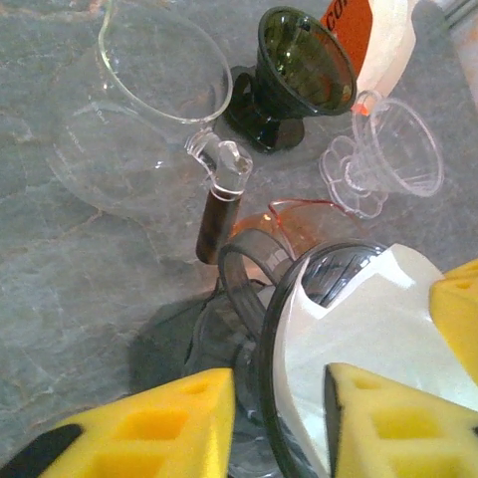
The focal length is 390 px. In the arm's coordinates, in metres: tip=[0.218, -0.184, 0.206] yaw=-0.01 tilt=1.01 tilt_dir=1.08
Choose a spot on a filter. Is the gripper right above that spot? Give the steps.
Filter: pixel (368, 319)
Going straight down, the gripper lands at: (95, 396)
Offset right in the picture ≈ 0.047 m
Offset up in the picture ≈ 0.023 m
Picture right, in the arm's axes = (cos(yaw), sin(yaw)) = (cos(-0.01), sin(-0.01)) = (1.000, -0.010)
Picture up, in the arm's axes = (-sin(yaw), cos(yaw)) = (0.010, 1.000)
Move = offset right × picture right + offset up × picture up = 0.047 × (1.000, -0.010) + 0.023 × (0.010, 1.000) = (0.047, 0.023) m
New position = tip + move = (0.218, -0.184) + (0.047, 0.023) = (0.265, -0.161) m
Length of the move = √(0.047² + 0.023²) = 0.052 m
Lined up (within 0.02 m)? 0.052 ≥ 0.02, so no
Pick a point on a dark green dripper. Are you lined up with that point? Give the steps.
Dark green dripper: pixel (299, 70)
Going straight down, the gripper lands at: (95, 396)
Offset right in the picture ≈ 0.125 m
Offset up in the picture ≈ 0.293 m
Picture right, in the arm's axes = (cos(yaw), sin(yaw)) = (cos(-0.01), sin(-0.01)) = (1.000, -0.010)
Picture up, in the arm's axes = (-sin(yaw), cos(yaw)) = (0.010, 1.000)
Move = offset right × picture right + offset up × picture up = 0.125 × (1.000, -0.010) + 0.293 × (0.010, 1.000) = (0.128, 0.292) m
New position = tip + move = (0.218, -0.184) + (0.128, 0.292) = (0.346, 0.108) m
Length of the move = √(0.128² + 0.292²) = 0.319 m
Lined up (within 0.02 m)? 0.319 ≥ 0.02, so no
